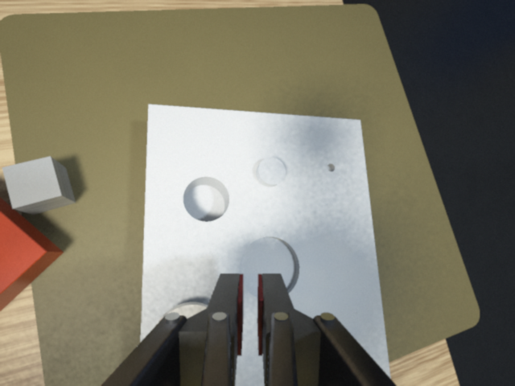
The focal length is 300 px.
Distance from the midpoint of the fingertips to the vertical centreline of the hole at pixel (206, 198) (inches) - 2 inches
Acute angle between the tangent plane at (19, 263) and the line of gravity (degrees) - 90°
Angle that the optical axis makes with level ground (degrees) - 72°
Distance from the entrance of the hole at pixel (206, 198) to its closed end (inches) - 1 inch
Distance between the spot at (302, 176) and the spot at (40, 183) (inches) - 7 inches
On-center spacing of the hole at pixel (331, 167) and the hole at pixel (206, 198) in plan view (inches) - 4 inches
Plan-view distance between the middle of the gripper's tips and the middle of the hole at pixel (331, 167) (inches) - 4 inches
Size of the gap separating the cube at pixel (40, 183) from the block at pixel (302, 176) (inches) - 2 inches
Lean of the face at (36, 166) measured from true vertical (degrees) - 90°
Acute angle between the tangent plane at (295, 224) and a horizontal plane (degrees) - 0°
